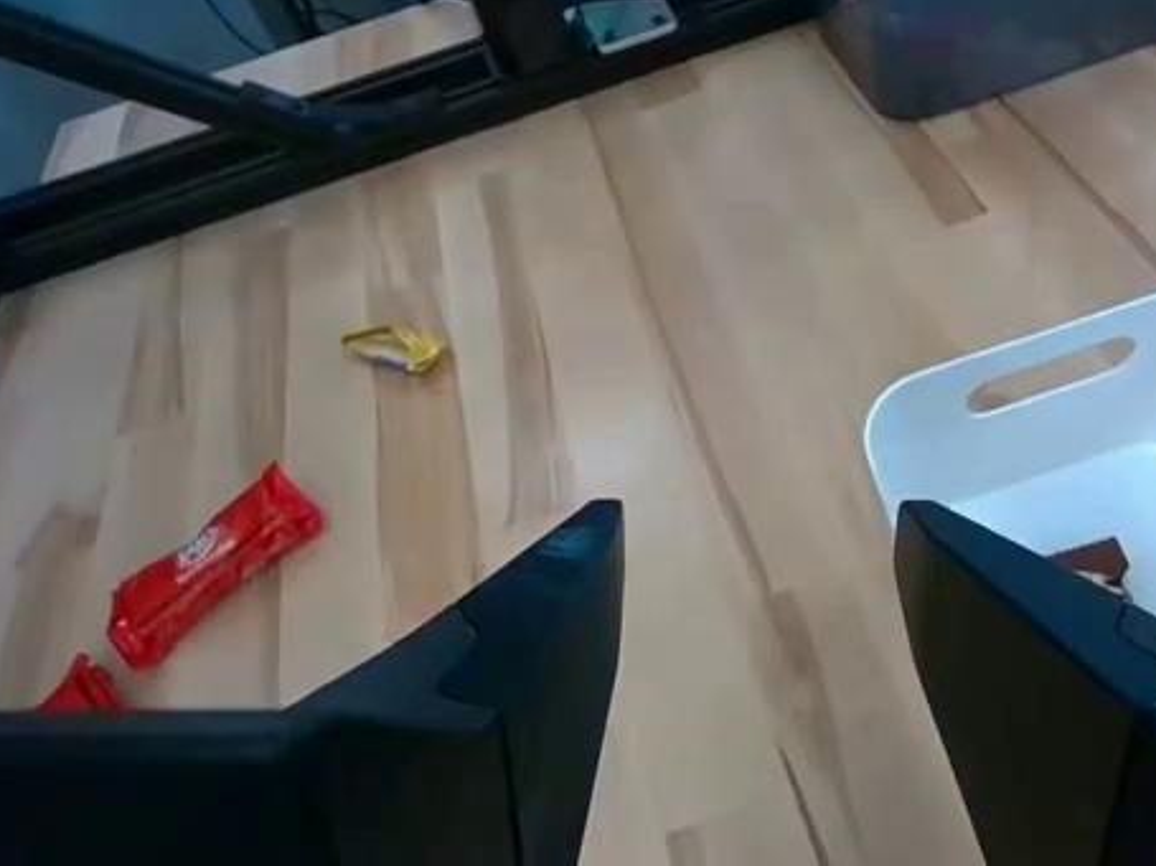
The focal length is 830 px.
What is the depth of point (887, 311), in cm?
36.7
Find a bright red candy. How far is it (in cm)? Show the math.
Location: (268, 521)
Opposite edges: (188, 542), (229, 594)
Size in pixels = sqrt((229 - 188)^2 + (594 - 542)^2) = 66 px
True size: about 2.7 cm
Distance = focal length * true size / size in pixels = 830 * 2.7 / 66 = 34.0 cm
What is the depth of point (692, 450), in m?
0.343
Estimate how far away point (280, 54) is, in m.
0.625
